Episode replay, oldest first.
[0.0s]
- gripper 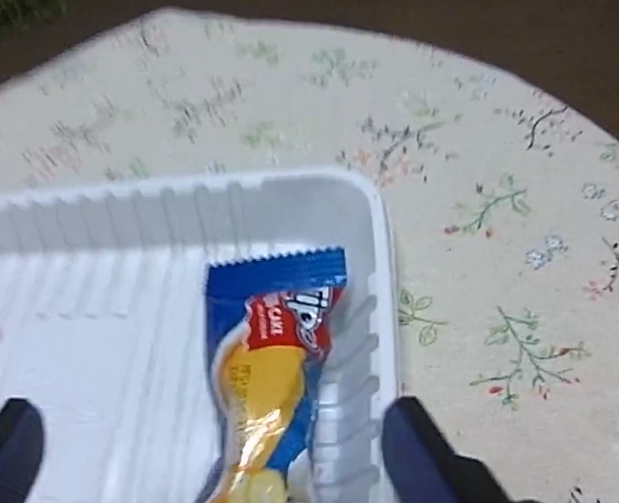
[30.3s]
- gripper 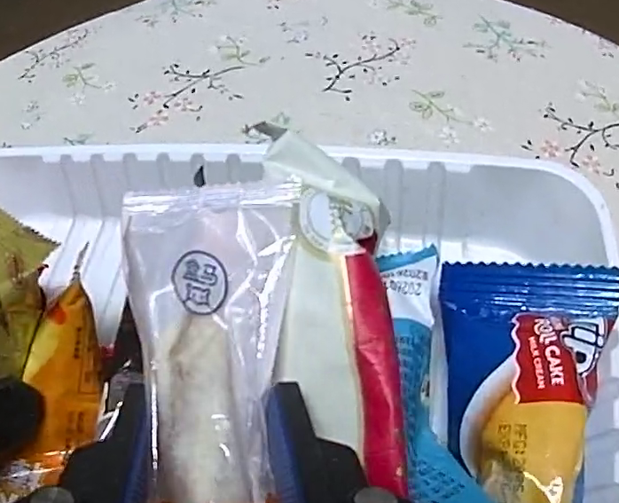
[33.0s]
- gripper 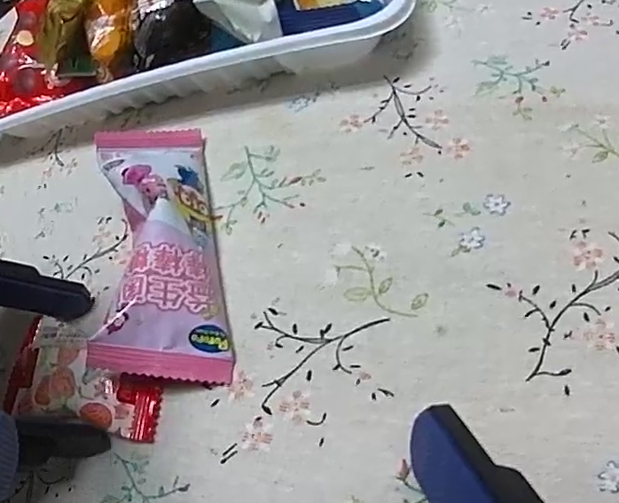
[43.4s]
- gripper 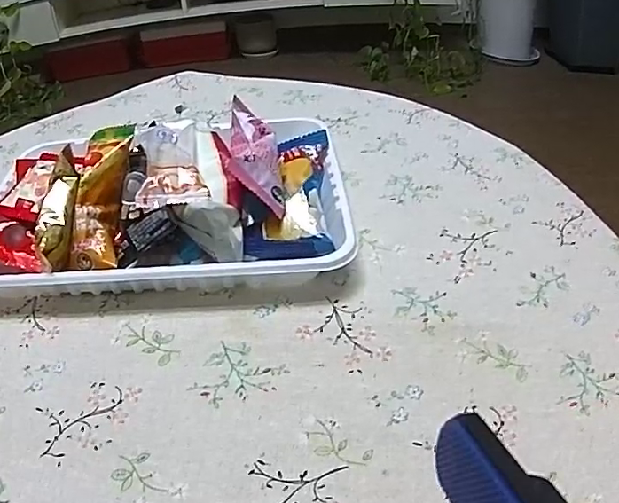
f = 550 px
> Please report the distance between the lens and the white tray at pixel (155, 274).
Roughly 31.3 cm from the viewpoint.
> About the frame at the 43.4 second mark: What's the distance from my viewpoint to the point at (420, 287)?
Maybe 33.8 cm.
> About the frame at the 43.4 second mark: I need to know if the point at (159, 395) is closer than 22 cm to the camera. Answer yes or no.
no
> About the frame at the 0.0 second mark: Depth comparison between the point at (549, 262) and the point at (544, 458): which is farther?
The point at (549, 262), I'd say.
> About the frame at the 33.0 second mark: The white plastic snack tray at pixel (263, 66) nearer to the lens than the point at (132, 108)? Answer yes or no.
yes
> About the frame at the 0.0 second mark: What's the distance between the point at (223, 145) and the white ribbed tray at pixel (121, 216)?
The distance is about 7.8 cm.
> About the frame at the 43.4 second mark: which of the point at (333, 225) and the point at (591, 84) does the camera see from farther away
The point at (591, 84) is further away.
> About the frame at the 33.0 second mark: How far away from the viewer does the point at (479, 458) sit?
The point at (479, 458) sits about 9.4 cm away.
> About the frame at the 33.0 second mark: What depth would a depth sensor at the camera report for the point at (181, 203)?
Estimated at 19.9 cm.
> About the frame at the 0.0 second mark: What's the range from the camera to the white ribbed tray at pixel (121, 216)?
It's roughly 24.7 cm from the lens.
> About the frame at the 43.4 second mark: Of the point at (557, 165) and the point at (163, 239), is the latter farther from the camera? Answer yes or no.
no
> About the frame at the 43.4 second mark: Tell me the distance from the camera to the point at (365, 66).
I'd estimate 192.8 cm.
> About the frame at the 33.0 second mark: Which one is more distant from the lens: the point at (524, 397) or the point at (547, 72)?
I think the point at (547, 72).
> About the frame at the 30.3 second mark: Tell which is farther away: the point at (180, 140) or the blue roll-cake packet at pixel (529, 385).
The point at (180, 140) is further.
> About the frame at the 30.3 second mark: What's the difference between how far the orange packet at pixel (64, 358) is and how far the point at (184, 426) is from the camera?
Something like 2.1 cm.
